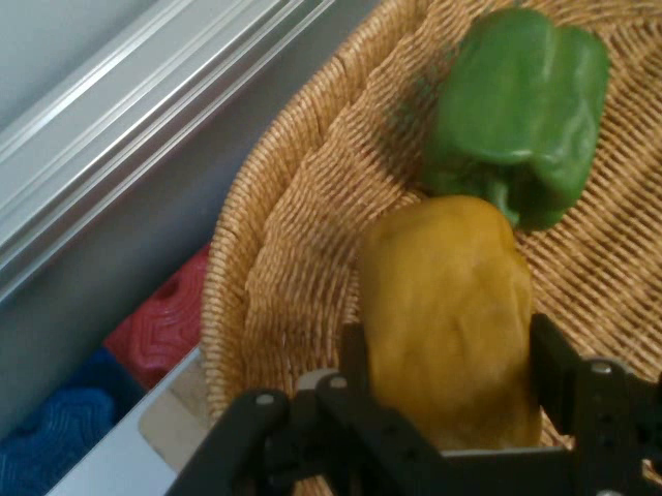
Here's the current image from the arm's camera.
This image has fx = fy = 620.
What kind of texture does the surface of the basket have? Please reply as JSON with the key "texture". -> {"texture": "woven"}
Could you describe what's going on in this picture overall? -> A dark gripper reaches in from the bottom of the view, with a rounded yellow-brown item between its fingers. Beneath it is a tan basket that also has a green bell pepper in it. Off to the left are a silvery metal rail and some red and blue objects.
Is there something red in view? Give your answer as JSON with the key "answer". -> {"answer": "yes"}
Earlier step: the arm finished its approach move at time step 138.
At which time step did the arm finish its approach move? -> Time step 138
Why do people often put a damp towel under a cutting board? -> It keeps the board from sliding around while they chop.
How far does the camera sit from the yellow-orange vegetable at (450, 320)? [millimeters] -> 169
